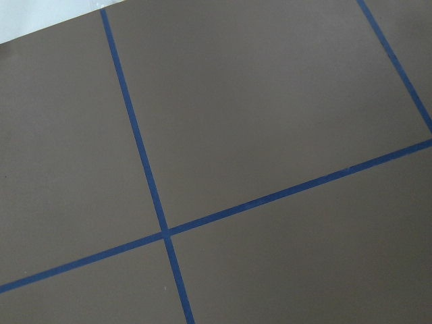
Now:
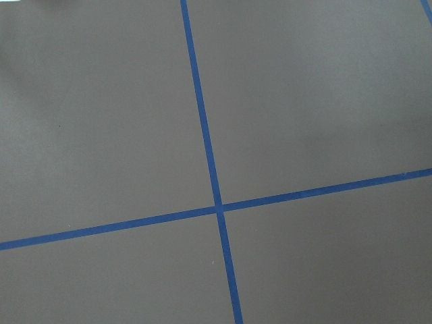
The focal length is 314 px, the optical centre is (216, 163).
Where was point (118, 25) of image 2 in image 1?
[49, 65]
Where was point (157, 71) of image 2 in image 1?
[91, 104]
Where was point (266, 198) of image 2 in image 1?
[210, 216]
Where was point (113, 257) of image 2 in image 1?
[69, 297]
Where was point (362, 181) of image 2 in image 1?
[305, 183]
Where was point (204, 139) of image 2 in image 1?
[144, 166]
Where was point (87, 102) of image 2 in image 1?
[27, 147]
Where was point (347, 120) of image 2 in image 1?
[284, 123]
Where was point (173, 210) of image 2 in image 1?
[121, 242]
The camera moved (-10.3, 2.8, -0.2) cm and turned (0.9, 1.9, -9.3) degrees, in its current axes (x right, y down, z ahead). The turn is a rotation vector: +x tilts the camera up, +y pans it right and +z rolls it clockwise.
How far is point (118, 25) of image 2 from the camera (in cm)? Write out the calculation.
In image 1: (49, 65)
Lens distortion: small
Corrected for the turn = (49, 65) rotated by (-0.9, -1.9, 9.3) degrees = (54, 42)
Shift in x = 54 - 118 = -64 px
Pixels from centre = 54 - 216 = -162 px
Depth = (focal length · move right - pixels from centre · move ahead) / shift = (314 · (-10.3) - (-162) · (-0.2)) / (-64) = (-3234.2 - 32.4) / (-64) = -3266.6 / (-64) = 51.0 cm
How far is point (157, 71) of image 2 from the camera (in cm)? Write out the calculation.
In image 1: (91, 104)
Lens distortion: small
Corrected for the turn = (91, 104) rotated by (-0.9, -1.9, 9.3) degrees = (90, 88)
Shift in x = 90 - 157 = -67 px
Pixels from centre = 90 - 216 = -126 px
Depth = (focal length · move right - pixels from centre · move ahead) / shift = (314 · (-10.3) - (-126) · (-0.2)) / (-67) = (-3234.2 - 25.2) / (-67) = -3259.4 / (-67) = 48.6 cm
